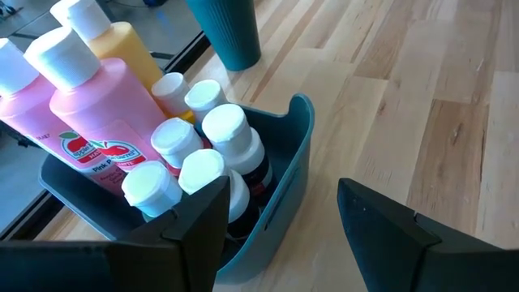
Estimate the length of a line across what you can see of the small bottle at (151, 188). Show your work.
Physical size ~ 2.6 cm
Edge pixels: (129, 204), (170, 175)
Size in the image = sqrt((170 - 129)**2 + (204 - 175)**2) = 50 px
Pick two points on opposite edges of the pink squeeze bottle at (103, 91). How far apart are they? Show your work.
Physical size ~ 4.7 cm
Edge pixels: (74, 128), (126, 64)
Size in the image = sqrt((126 - 74)**2 + (128 - 64)**2) = 82 px
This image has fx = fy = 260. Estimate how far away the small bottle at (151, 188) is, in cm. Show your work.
Depth = focal length * physical size / size in the image = 260 * 2.6 / 50 = 13.5 cm
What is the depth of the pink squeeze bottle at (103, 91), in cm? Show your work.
Depth = focal length * physical size / size in the image = 260 * 4.7 / 82 = 14.9 cm
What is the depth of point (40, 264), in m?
0.035
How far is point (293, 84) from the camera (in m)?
0.318
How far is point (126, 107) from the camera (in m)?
0.154
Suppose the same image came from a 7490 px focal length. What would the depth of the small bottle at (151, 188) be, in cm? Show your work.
Depth = focal length * physical size / size in the image = 7490 * 2.6 / 50 = 389.5 cm
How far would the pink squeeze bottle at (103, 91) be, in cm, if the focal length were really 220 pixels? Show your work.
Depth = focal length * physical size / size in the image = 220 * 4.7 / 82 = 12.6 cm
